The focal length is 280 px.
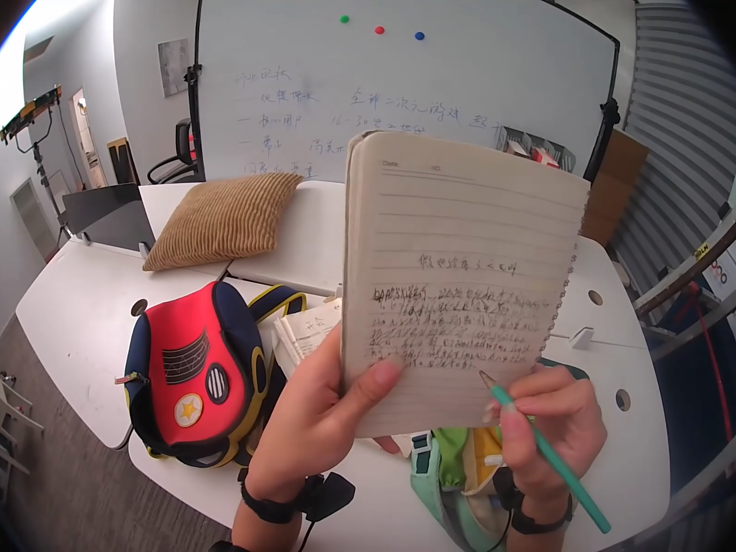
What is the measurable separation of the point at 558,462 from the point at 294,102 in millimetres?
1015

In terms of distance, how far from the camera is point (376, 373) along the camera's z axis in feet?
0.56

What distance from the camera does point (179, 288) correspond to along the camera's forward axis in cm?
60.2

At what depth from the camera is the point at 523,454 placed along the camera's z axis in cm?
12.1

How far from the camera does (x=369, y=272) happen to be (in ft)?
0.45

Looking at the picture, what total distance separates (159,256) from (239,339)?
43.9cm

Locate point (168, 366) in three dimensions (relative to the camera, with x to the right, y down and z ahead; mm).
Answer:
(-354, 157, 391)

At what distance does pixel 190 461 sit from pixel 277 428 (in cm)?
29.5

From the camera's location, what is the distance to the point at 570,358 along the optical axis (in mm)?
461

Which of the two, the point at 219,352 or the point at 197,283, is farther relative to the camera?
the point at 197,283

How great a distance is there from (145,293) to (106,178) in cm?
316.3

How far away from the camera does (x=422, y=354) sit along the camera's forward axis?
0.569ft

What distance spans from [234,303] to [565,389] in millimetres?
491

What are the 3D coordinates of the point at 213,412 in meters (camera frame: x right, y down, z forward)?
(-0.229, 0.201, 0.337)

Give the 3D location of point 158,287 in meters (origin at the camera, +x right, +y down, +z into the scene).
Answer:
(-0.552, 0.024, 0.593)

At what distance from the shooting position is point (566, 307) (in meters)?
0.58

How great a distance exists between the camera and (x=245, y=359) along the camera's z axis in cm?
35.6

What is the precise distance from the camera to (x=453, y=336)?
16.7 cm

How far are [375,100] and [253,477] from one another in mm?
906
